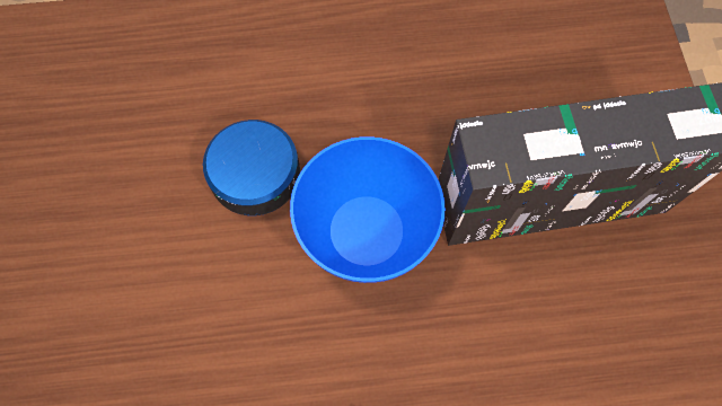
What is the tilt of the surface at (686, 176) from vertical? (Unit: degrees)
0 degrees

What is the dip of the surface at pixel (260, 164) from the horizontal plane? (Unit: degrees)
0 degrees

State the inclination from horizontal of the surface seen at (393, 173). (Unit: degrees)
64 degrees

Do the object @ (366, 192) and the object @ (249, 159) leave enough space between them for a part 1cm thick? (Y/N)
Y

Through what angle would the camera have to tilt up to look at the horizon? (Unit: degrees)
69 degrees

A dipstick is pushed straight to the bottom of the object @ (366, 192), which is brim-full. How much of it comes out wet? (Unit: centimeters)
6cm

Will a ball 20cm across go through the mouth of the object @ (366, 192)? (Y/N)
N

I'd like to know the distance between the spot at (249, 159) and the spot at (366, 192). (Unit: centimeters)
11cm

